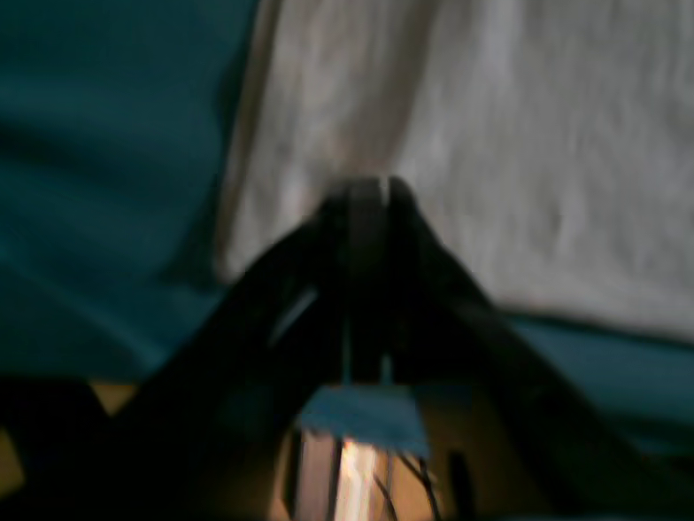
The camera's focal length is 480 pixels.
The T-shirt at (588, 152) sits eighteen centimetres from the camera.
Looking through the camera, pixel (133, 49) is about fifteen centimetres away.
In the depth comparison of pixel (658, 340) and pixel (37, 154), the closer one is pixel (37, 154).
From the T-shirt at (588, 152) to pixel (658, 340) it is eight centimetres.
